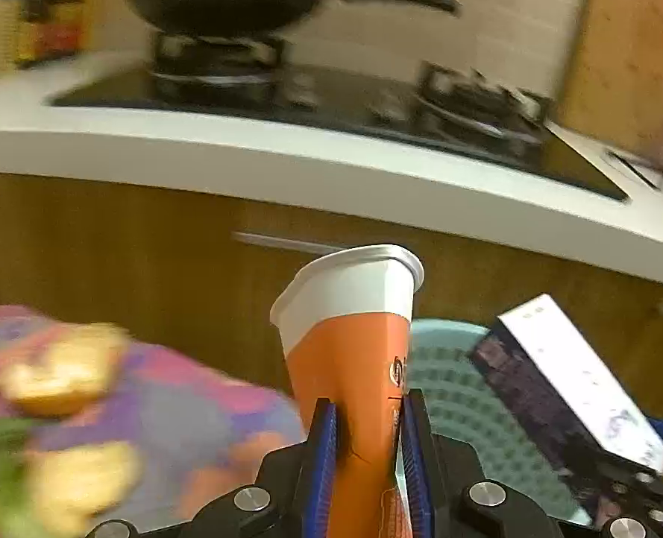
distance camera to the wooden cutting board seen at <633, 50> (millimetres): 746
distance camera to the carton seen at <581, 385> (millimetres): 210
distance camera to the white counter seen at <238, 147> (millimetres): 388
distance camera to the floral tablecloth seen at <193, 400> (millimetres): 282
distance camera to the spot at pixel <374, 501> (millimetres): 110
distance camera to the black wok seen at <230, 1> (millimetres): 507
